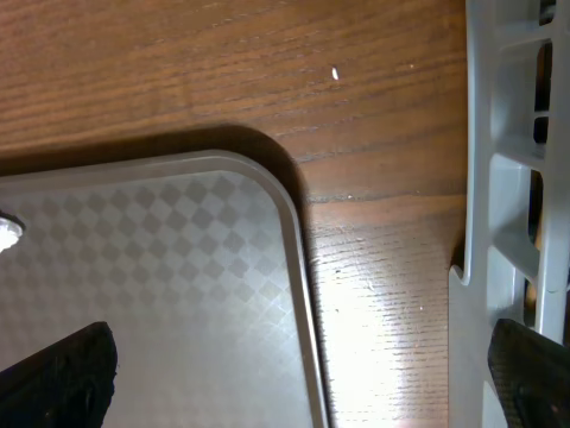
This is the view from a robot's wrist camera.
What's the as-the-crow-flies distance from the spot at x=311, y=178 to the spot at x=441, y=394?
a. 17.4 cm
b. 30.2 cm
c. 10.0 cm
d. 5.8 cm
a. 17.4 cm
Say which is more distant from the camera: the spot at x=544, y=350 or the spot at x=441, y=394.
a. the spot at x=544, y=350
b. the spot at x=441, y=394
b. the spot at x=441, y=394
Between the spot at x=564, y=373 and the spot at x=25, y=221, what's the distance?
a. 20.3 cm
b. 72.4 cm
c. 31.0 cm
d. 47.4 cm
c. 31.0 cm
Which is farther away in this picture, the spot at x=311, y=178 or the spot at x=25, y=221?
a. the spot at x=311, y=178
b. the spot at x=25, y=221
b. the spot at x=25, y=221
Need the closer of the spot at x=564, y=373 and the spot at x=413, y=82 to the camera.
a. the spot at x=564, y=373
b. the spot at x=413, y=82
a. the spot at x=564, y=373
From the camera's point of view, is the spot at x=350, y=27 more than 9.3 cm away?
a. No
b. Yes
b. Yes
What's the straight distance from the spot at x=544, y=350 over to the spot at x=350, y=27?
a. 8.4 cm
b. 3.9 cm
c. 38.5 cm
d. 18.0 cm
d. 18.0 cm
